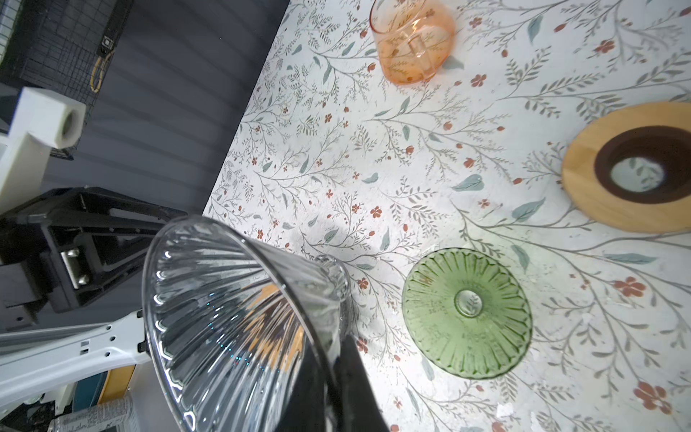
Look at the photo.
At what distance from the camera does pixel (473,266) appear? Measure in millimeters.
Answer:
218 millimeters
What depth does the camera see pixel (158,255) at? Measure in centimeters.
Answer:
10.5 centimeters
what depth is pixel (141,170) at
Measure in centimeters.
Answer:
55.1 centimeters
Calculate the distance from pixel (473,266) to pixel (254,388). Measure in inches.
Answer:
7.7 inches
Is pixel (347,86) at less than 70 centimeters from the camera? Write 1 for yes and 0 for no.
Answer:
1
